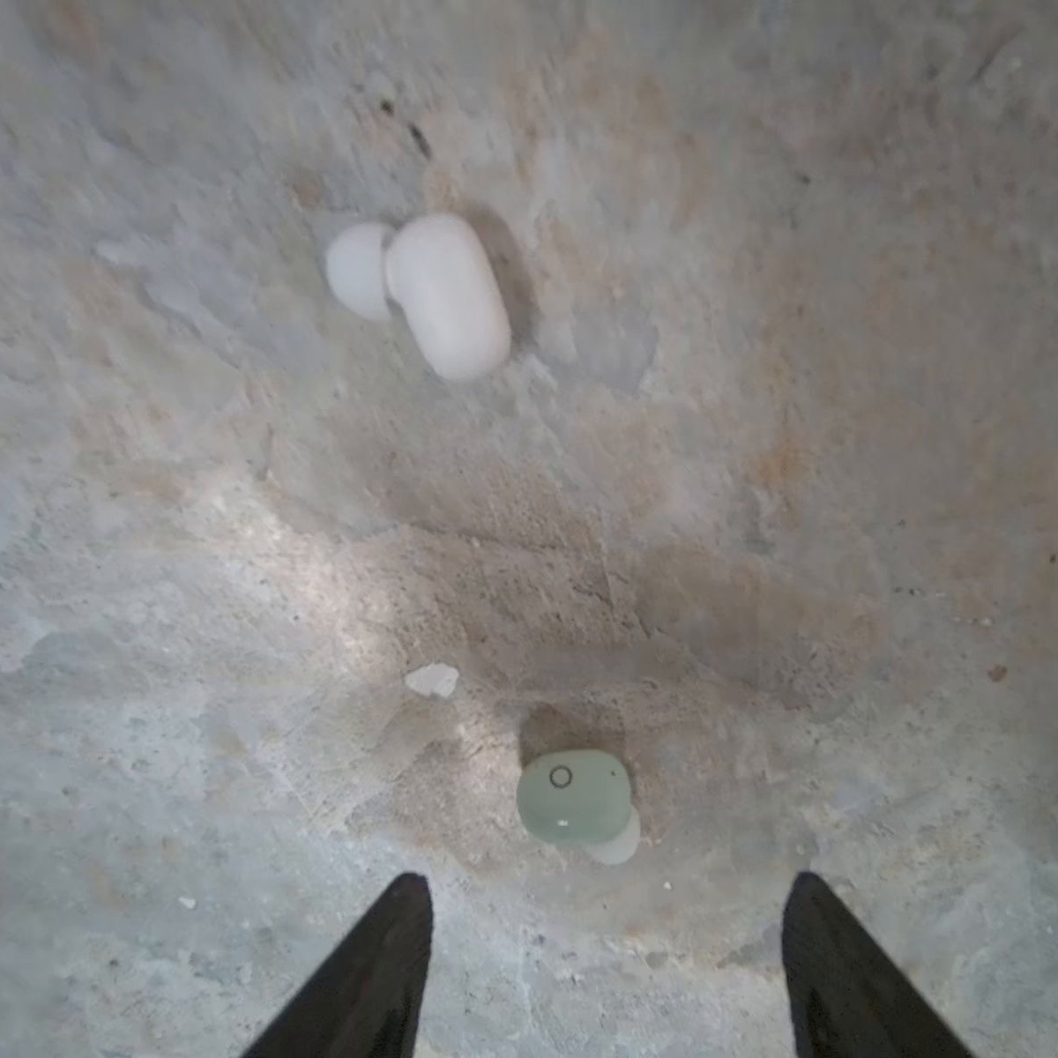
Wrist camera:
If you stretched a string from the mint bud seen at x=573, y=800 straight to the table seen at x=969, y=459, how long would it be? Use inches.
3.9 in
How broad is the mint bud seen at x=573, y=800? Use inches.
1.0 in
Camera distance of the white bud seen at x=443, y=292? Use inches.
3.4 in
